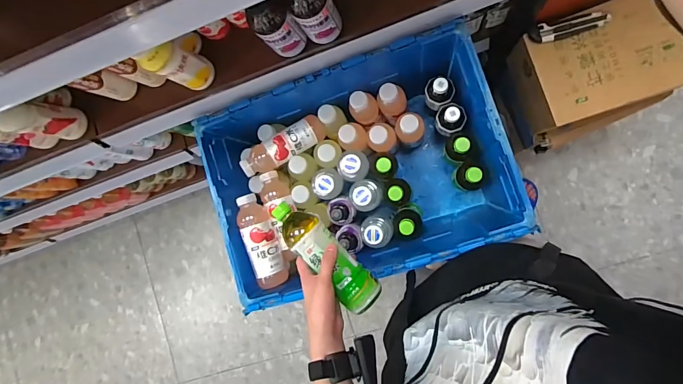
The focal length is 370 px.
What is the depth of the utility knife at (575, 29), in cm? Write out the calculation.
Edges: (529, 36), (611, 17)
Actual size across the line of sight ≈ 17.3 cm
Size in the image = √((611 − 529)² + (36 − 17)²) = 84 px
Depth = focal length × actual size / size in the image = 370 × 17.3 / 84 = 76.2 cm
